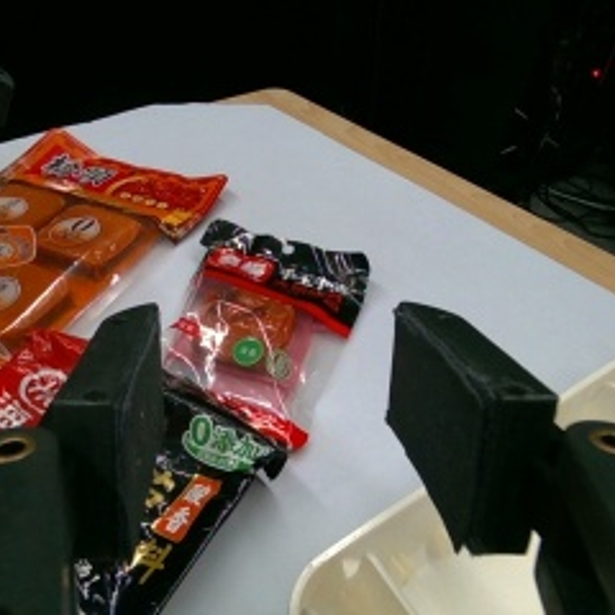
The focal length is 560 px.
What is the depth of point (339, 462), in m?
0.272
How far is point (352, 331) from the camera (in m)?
0.341
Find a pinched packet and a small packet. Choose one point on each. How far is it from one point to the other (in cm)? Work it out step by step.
Pinched packet: pixel (14, 260), depth ≈ 36.4 cm
Small packet: pixel (260, 331), depth ≈ 31.3 cm
Difference in the image plane ≈ 16.4 cm
Depth difference = 36.4 − 31.3 = 5.1 cm
Distance = √(difference in the image plane² + depth difference²) = √(16.4² + 5.1²) = 17.2 cm
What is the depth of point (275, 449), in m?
0.239
